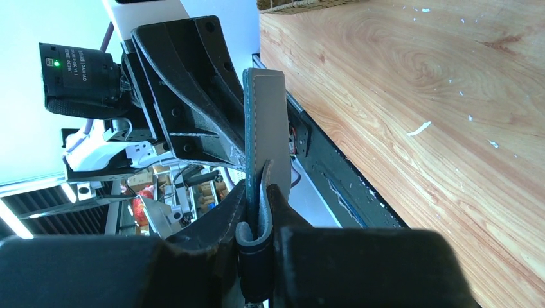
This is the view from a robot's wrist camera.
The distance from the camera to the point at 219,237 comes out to 3.0 in.
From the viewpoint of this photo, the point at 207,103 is 7.3 in away.
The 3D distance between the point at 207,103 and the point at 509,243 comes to 9.7 in.
